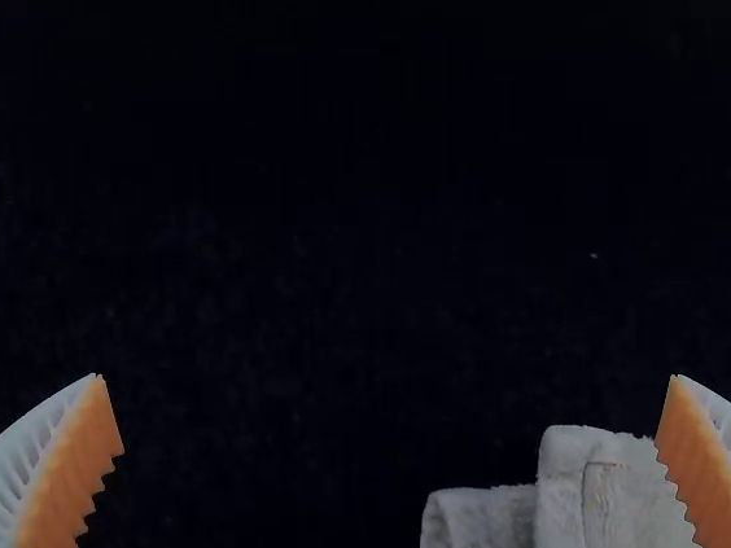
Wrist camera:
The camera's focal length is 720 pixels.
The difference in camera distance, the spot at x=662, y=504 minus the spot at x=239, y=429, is -47 millimetres.
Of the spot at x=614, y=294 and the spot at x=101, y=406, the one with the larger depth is the spot at x=614, y=294.
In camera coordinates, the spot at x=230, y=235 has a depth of 240 millimetres.
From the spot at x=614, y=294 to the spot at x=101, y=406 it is 200 millimetres.
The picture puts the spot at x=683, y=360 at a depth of 243 millimetres.
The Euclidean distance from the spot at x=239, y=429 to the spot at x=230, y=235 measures 69 millimetres.
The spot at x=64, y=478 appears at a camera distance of 92 millimetres.
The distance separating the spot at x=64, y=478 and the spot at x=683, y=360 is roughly 223 millimetres.
